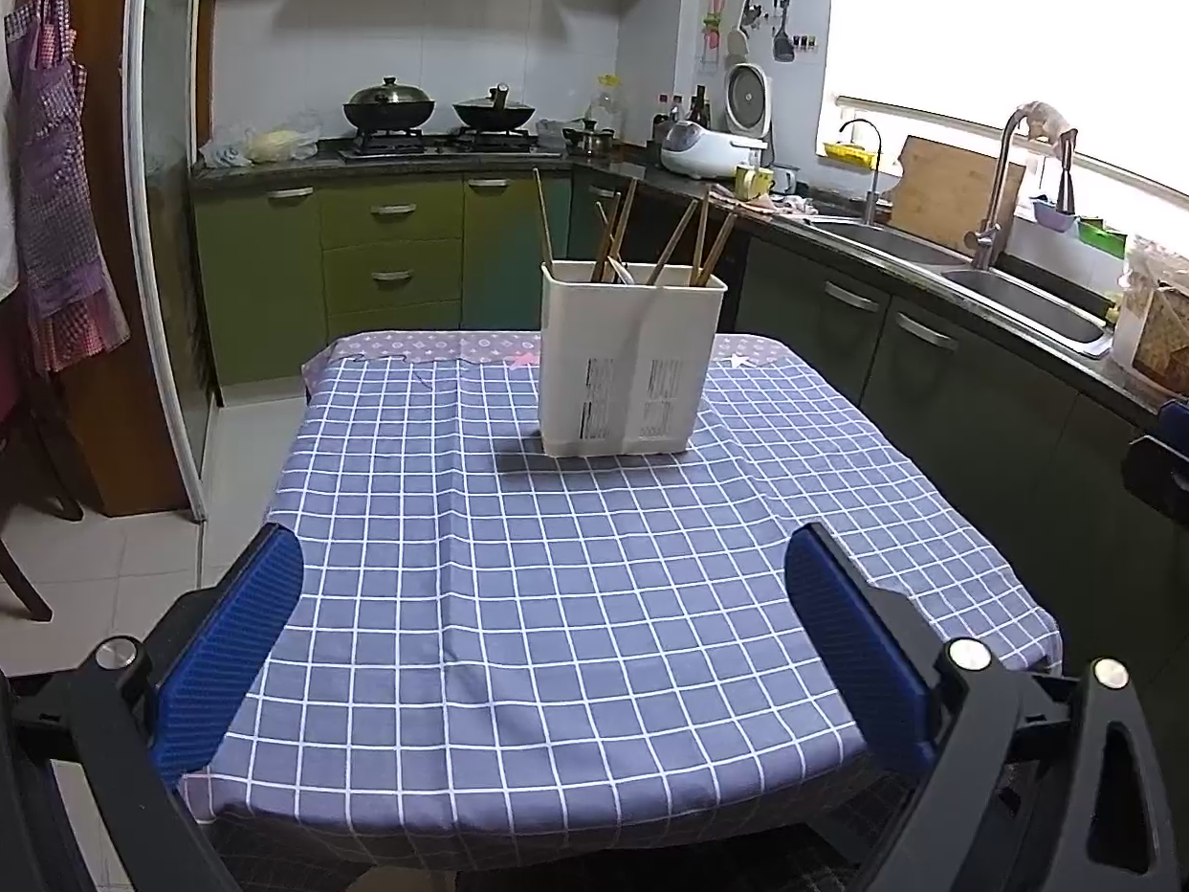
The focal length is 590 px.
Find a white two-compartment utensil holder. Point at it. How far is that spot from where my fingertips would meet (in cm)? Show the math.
Where the fingertips would meet: at (539, 521), depth ≈ 13.1 cm
White two-compartment utensil holder: at (624, 351), depth ≈ 46.5 cm
Forward = object depth - fingertip depth = 46.5 - 13.1 = 33.4 cm
Right of the fingertips ≈ 6.6 cm
Down from the fingertips ≈ -4.8 cm
Total distance = √(forward² + right² + down²) = √(33.4² + 6.6² + (-4.8)²) = 34.4 cm
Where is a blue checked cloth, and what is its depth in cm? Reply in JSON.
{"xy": [523, 658], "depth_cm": 31.5}
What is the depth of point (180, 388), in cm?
134.5
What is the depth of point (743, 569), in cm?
38.9
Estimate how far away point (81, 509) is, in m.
1.274
